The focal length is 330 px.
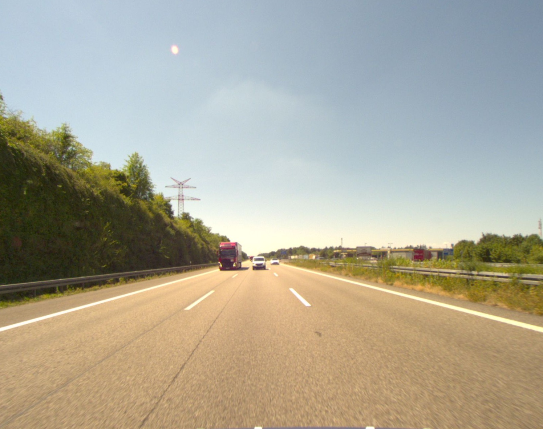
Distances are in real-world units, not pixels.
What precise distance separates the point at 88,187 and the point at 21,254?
432 inches

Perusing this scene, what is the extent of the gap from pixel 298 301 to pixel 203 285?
9.98 m

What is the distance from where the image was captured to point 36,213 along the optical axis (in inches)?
768

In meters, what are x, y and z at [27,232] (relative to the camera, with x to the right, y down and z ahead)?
(-13.68, 1.04, 18.00)

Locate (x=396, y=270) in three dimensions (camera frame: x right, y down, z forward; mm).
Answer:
(7284, 3389, 19465)

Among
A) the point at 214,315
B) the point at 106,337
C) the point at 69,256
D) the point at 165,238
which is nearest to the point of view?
the point at 106,337

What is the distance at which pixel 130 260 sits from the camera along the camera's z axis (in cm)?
3130

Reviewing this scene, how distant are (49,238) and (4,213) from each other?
3516 mm

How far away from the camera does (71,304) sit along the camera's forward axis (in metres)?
12.4

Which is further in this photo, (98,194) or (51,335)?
(98,194)

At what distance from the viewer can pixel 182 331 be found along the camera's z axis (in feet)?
23.9

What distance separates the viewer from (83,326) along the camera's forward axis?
820 centimetres

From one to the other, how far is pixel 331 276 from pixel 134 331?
19.0m

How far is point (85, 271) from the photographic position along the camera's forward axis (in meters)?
22.2

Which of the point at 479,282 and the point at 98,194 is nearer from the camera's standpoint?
the point at 479,282

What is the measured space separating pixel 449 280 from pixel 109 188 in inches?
1090

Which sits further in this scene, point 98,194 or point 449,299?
point 98,194

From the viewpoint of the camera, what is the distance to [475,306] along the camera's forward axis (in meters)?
9.76

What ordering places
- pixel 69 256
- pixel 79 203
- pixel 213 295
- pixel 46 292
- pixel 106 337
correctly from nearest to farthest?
pixel 106 337
pixel 213 295
pixel 46 292
pixel 69 256
pixel 79 203

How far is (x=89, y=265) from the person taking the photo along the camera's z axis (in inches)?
897

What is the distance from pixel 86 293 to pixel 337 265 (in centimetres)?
2397

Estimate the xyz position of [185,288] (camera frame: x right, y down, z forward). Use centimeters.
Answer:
(-497, 424, 1820)

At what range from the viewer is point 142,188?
147ft
